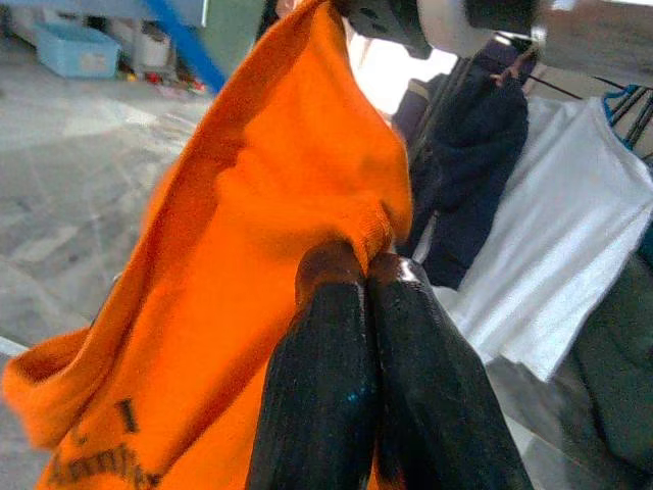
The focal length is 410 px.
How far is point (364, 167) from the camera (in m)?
0.108
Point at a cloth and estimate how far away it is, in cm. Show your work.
Position in the image: (572, 216)
Endpoints: (498, 208), (620, 269)
Span in the image = √((620 - 498)² + (269 - 208)²) = 136 px
True span ≈ 23.0 cm
Depth = focal length · true span / span in the image = 410 · 23.0 / 136 = 69.3 cm
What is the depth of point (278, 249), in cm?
11.5
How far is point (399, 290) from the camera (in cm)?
7.2
